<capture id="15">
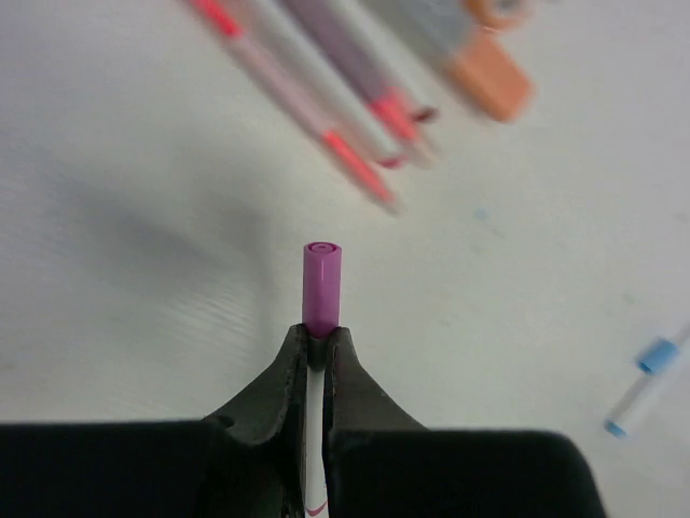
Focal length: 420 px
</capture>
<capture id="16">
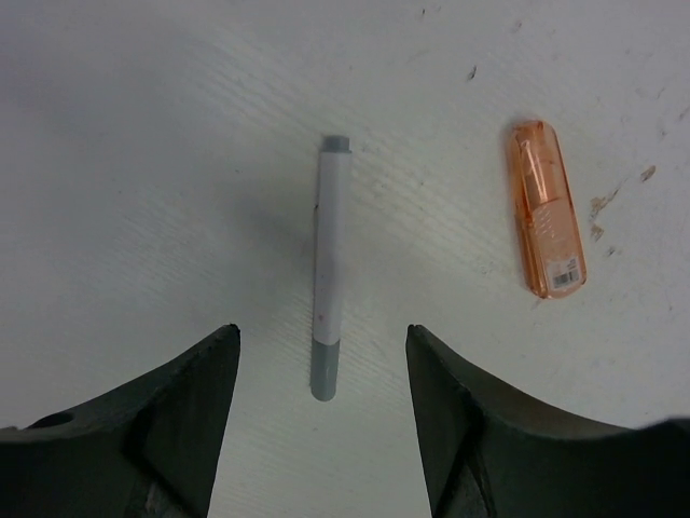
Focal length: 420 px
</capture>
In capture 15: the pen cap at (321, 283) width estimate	1.2 cm
